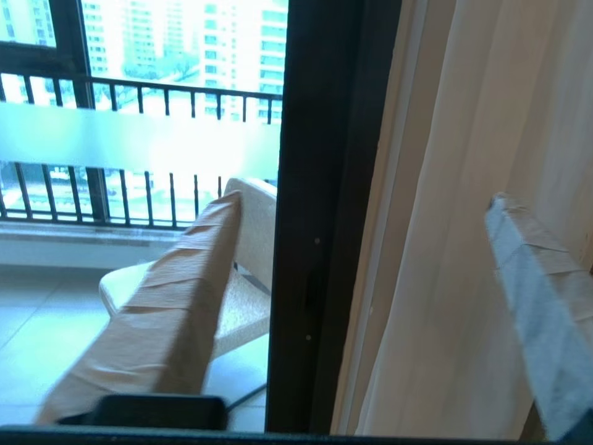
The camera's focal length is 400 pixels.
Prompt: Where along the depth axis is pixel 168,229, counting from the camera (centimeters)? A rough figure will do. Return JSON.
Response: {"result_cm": 213}

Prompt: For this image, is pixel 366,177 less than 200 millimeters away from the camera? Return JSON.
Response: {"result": false}

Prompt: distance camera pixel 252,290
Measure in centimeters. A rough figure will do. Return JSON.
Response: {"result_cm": 161}

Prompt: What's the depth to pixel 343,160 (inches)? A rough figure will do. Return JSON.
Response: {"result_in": 20}

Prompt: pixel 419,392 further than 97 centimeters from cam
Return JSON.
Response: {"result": false}

